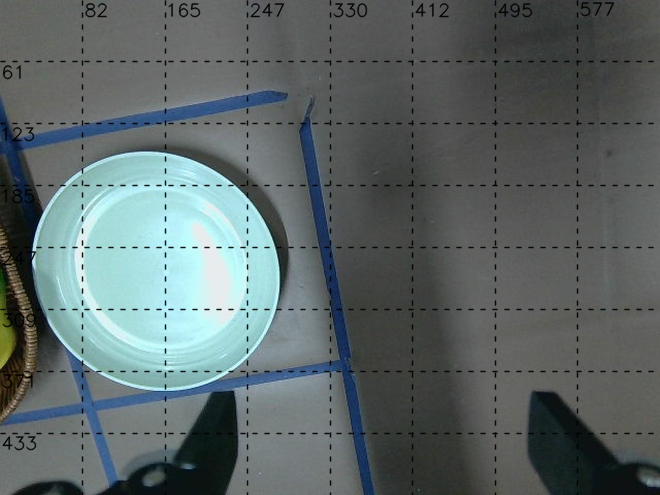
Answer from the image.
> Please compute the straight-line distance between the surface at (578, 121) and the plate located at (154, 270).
37.2 centimeters.
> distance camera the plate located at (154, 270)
40.8 centimeters.
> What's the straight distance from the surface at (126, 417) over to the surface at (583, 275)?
43.3 centimeters.
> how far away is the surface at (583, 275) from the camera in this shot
42.2 centimeters.
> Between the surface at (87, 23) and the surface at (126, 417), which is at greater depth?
The surface at (126, 417).
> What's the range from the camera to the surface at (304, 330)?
42.9 centimeters.
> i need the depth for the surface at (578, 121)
39.0 centimeters.
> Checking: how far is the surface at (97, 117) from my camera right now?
38.2 centimeters.
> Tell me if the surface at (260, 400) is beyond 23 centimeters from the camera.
Yes.
